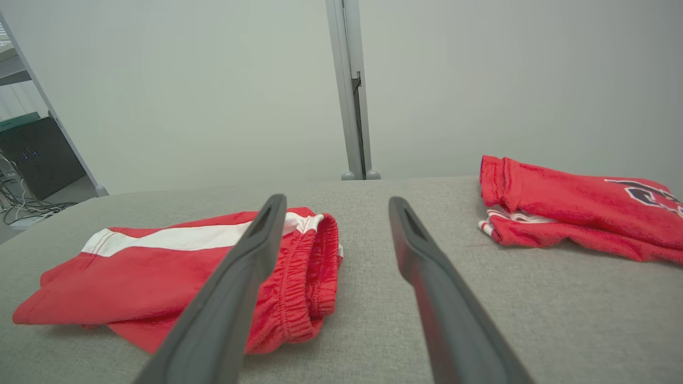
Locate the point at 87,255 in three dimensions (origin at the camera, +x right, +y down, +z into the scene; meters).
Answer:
(-0.277, 0.075, 0.276)

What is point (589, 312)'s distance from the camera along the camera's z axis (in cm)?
18.5

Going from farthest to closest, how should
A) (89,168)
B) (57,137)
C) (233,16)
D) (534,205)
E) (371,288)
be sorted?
(57,137) → (89,168) → (233,16) → (534,205) → (371,288)

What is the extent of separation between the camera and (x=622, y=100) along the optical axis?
0.540m

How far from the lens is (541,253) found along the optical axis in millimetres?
238

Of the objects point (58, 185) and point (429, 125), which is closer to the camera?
point (429, 125)

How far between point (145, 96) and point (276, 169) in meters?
0.428

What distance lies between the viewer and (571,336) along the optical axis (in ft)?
0.567

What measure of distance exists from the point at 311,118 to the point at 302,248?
0.532 metres

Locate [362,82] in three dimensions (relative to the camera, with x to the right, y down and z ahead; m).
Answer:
(0.052, -0.253, 0.624)

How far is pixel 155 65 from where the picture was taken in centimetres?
69.1

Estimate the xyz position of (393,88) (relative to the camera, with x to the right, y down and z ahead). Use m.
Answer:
(0.126, -0.235, 0.617)

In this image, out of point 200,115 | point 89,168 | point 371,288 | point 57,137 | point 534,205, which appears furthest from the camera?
point 57,137

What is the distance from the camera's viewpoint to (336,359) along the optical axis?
18.0cm

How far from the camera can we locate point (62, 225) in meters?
0.447

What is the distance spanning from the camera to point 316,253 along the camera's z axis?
8.54 inches

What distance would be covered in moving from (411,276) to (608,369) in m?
0.185

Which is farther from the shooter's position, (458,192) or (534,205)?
(458,192)

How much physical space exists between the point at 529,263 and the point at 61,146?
2.456m

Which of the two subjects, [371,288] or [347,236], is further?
[347,236]

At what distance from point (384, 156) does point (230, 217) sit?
18.84 inches

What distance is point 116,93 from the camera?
75.3 cm
